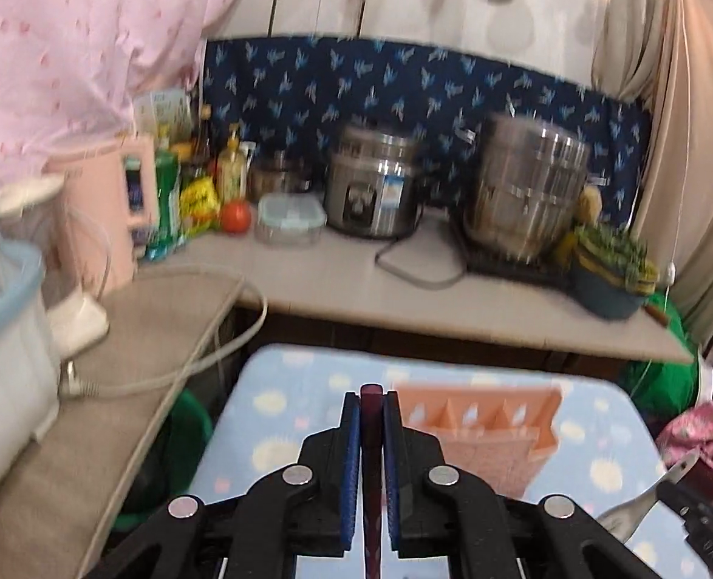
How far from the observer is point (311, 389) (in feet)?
1.71

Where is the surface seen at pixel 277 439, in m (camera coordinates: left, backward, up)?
(0.101, -0.436, -0.188)

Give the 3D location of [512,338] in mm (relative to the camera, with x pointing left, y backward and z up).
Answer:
(-284, -637, -88)

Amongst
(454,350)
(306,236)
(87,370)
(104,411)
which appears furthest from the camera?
(306,236)

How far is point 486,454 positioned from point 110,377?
44.0 cm

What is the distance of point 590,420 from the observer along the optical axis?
496mm

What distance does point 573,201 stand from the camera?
0.74 m

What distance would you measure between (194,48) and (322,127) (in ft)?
1.55

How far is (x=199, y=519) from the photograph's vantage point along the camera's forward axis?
6.0cm

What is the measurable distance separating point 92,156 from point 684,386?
1.49 m

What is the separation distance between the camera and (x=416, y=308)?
67.2 centimetres

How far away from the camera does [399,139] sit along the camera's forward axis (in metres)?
0.81

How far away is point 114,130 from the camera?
0.69m

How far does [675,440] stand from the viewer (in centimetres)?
72.0

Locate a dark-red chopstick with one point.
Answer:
(371,525)

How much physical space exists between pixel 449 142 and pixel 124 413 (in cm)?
105.4

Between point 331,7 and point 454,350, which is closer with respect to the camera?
point 454,350

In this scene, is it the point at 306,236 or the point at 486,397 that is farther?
the point at 306,236
